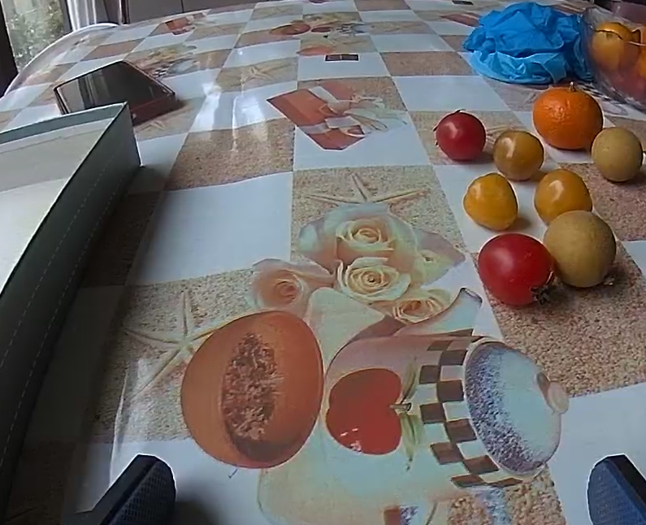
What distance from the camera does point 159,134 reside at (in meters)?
0.283

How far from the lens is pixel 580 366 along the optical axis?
0.427 ft

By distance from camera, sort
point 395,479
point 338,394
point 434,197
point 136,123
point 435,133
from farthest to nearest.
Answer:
1. point 136,123
2. point 435,133
3. point 434,197
4. point 338,394
5. point 395,479

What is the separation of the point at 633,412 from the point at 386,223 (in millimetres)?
112

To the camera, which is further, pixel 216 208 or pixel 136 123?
pixel 136 123

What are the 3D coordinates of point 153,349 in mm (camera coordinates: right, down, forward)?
(-53, 26, 149)

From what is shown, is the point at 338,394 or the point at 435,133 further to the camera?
the point at 435,133

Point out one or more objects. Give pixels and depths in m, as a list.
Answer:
- tray [49,280]: 0.151 m
- loose fruits [538,200]: 0.179 m

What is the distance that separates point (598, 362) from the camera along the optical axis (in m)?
0.130

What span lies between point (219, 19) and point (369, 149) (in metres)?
0.429

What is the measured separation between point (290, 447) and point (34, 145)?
22.2cm

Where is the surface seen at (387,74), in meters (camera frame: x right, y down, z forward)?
(0.042, -0.133, 0.332)

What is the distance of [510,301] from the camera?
5.69 inches

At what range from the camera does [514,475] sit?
106 millimetres

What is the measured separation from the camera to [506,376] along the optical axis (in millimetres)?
130

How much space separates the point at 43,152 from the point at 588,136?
0.936 feet

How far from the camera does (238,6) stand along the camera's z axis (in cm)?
61.1

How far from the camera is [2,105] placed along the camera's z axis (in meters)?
0.399
